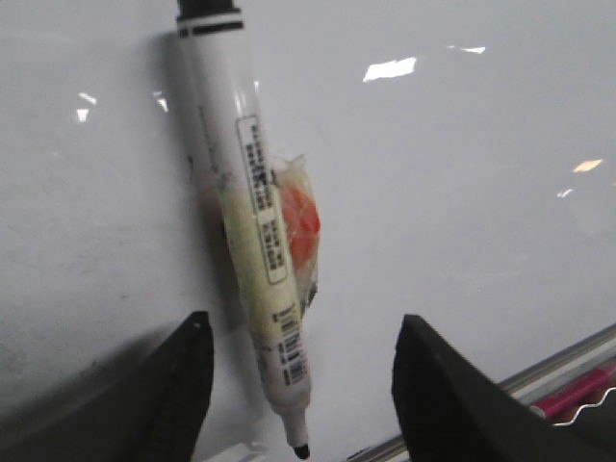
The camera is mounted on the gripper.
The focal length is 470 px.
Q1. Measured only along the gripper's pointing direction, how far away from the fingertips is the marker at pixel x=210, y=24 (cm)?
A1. about 1.5 centimeters

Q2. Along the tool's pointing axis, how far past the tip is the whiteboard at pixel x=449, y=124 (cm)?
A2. about 7.3 centimeters

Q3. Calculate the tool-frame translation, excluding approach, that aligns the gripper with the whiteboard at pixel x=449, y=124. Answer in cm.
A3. right 5.2 centimeters / up 4.1 centimeters

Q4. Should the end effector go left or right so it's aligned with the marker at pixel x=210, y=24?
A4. left

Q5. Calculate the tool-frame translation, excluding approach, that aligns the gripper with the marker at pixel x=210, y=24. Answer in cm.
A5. left 2.1 centimeters / up 7.3 centimeters

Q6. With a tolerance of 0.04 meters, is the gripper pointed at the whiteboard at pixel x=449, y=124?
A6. no

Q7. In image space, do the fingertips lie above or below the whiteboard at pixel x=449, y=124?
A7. below

